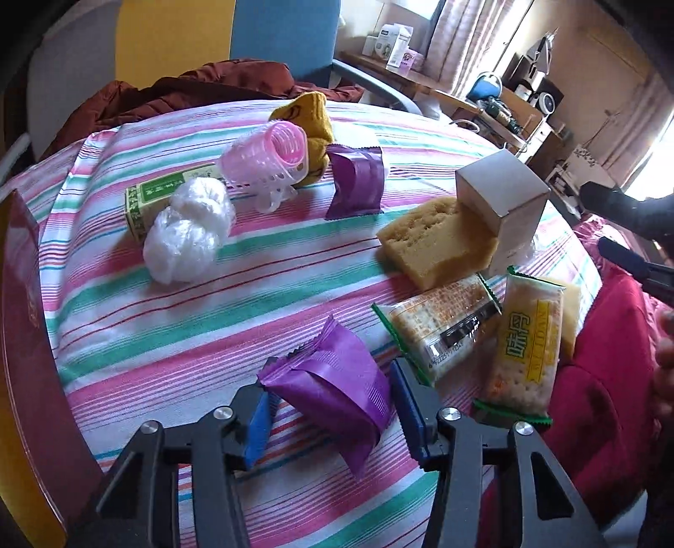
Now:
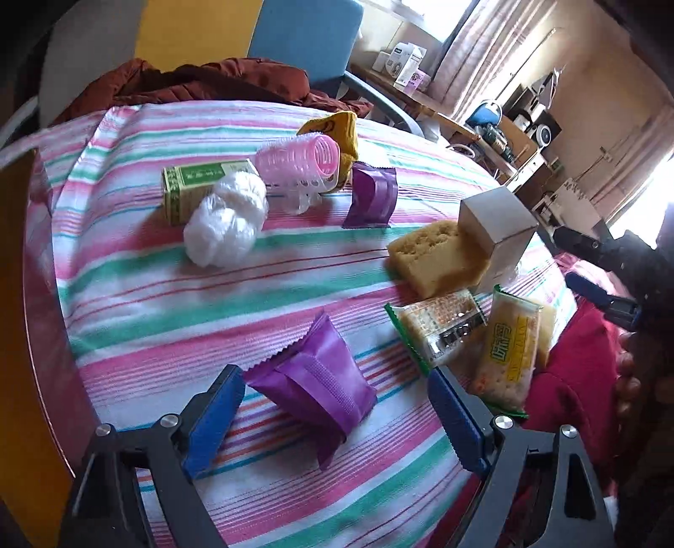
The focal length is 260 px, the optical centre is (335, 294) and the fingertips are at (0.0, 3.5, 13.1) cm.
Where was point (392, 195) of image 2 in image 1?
[378, 176]
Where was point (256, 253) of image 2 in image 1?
[224, 261]
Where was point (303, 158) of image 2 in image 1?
[262, 150]
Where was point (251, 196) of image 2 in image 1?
[206, 202]
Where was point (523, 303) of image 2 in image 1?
[542, 285]
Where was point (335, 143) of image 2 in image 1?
[300, 128]
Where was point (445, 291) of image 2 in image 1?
[448, 279]
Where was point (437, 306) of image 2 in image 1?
[437, 299]
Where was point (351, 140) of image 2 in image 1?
[321, 122]
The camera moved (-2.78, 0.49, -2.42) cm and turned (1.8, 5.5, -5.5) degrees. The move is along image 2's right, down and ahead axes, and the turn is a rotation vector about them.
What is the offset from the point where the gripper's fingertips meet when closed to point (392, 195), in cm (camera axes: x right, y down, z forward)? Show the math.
Same point in image 1: (378, 176)
Lens distortion: small
With the camera's turn undone = (378, 176) rotated by (-1.8, -5.5, 5.5) degrees = (363, 190)
Parallax in x = 363 − 392 = -29 px
Pixels from centre = 363 − 335 = 28 px
Depth = (focal length × move right − pixels from centre × move ahead) / parallax = (260 × (-2.78) − 28 × (-2.42)) / (-29) = (-722.8 − (-67.76)) / (-29) = -655.04 / (-29) = 22.6 cm
Right of the camera ≈ 5.3 cm
Down from the camera ≈ -9.3 cm
Offset = (right, down, depth) − fingertips = (5.3, -9.3, 22.6) − (0.0, 3.5, 13.1) = (5.3, -12.8, 9.5) cm
If I closed now, would that point be between the fingertips? no
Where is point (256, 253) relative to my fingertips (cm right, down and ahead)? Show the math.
Same point in image 1: (224, 261)
Lens distortion: small
With the camera's turn undone = (224, 261) rotated by (-1.8, -5.5, 5.5) degrees = (197, 256)
Parallax in x = 197 − 256 = -59 px
Pixels from centre = 197 − 335 = -138 px
Depth = (focal length × move right − pixels from centre × move ahead) / parallax = (260 × (-2.78) − (-138) × (-2.42)) / (-59) = (-722.8 − 333.96) / (-59) = -1056.76 / (-59) = 17.9 cm
Right of the camera ≈ -5.7 cm
Down from the camera ≈ -3.0 cm
Offset = (right, down, depth) − fingertips = (-5.7, -3.0, 17.9) − (0.0, 3.5, 13.1) = (-5.7, -6.5, 4.8) cm
If I closed now, would that point be between the fingertips? no
